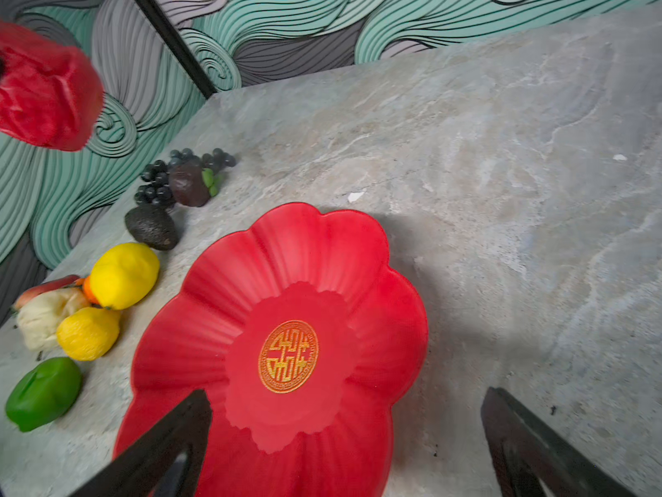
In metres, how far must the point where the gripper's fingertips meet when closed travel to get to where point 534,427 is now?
0.056

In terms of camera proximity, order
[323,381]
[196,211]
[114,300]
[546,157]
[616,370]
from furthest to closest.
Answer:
[196,211]
[114,300]
[546,157]
[323,381]
[616,370]

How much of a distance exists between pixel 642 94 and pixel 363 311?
33.6 centimetres

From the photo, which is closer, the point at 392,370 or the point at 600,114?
the point at 392,370

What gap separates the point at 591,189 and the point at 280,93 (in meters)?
0.554

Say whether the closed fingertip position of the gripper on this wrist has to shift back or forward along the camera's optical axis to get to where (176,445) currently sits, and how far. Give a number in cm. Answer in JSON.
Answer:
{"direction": "back", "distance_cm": 1.8}

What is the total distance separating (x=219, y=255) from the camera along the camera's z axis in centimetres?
30.3

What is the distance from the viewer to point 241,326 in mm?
292

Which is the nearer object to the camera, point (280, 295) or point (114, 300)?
point (280, 295)

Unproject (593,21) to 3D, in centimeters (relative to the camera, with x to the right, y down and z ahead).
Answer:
(33.9, -27.4, 33.7)

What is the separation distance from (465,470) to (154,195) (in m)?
0.528

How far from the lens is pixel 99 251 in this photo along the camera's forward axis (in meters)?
0.518

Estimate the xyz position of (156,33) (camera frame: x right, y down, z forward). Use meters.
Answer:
(-0.413, -0.479, 0.680)

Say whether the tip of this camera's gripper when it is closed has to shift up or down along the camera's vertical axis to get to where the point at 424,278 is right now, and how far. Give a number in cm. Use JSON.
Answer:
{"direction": "up", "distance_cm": 2.4}

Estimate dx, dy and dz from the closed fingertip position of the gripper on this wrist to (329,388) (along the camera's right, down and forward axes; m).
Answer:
(-0.004, 0.055, 0.129)

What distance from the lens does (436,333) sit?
215 millimetres

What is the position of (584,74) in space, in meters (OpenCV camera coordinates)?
(0.286, -0.184, 0.296)

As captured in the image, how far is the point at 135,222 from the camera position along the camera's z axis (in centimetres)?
40.5

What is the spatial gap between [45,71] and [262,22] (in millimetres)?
521

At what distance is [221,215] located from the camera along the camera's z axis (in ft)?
1.400

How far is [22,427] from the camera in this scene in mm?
304

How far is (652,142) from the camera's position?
8.87 inches

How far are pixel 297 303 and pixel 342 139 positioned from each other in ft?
0.804

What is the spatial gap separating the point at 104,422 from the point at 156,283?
0.156 metres

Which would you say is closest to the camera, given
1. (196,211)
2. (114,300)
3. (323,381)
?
(323,381)

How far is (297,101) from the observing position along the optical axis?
21.25 inches
